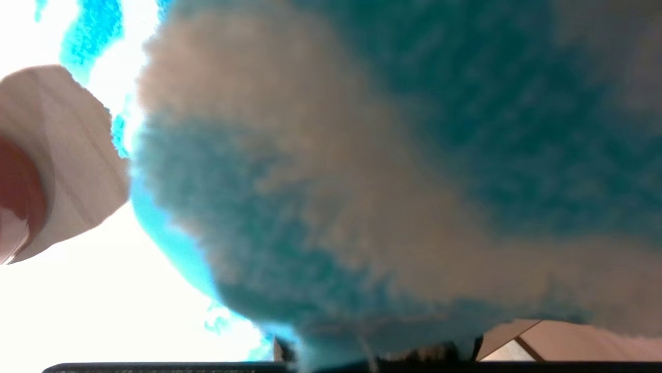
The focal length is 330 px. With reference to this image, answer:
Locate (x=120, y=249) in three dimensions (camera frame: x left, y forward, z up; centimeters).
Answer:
(10.2, 15.9, -3.0)

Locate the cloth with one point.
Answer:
(362,181)

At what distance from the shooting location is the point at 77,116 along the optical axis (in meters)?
0.15

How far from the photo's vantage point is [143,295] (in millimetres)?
163

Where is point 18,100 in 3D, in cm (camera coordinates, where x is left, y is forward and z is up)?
(14.0, 14.6, 3.9)

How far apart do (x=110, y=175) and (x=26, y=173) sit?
0.03 metres

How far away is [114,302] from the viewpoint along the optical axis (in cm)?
16.4

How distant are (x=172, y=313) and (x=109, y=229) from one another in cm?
5.1

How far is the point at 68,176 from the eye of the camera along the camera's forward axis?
0.15 metres

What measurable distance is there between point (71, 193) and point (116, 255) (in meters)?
0.04

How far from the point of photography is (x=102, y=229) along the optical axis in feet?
0.52

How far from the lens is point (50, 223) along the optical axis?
156 millimetres

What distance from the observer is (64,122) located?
5.86 inches

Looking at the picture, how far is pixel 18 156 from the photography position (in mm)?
142

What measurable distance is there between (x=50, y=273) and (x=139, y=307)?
0.150 ft
